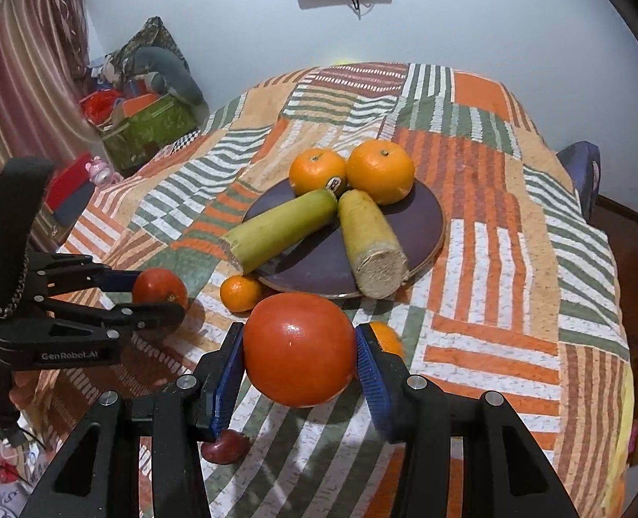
Prompt: What distance is pixel (515, 347) from the camera at?
Response: 147 millimeters

Prompt: What distance is pixel (215, 454) from the camera at?
Response: 113 millimeters

Prompt: What distance is pixel (96, 377) from the camera at?
Response: 162 millimeters

